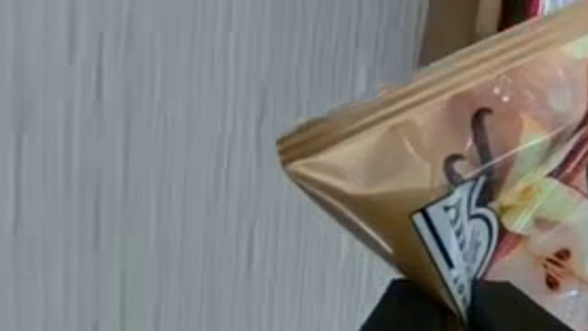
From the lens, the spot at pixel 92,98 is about 26.3 centimeters away.
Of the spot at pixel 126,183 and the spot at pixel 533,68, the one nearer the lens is the spot at pixel 533,68.
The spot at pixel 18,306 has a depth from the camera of 27.5 centimeters.
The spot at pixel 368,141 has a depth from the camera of 9.7 centimeters.
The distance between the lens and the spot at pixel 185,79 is 26.7 centimeters.
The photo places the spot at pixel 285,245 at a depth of 28.8 centimeters.
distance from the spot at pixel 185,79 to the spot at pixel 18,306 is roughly 10.7 centimeters
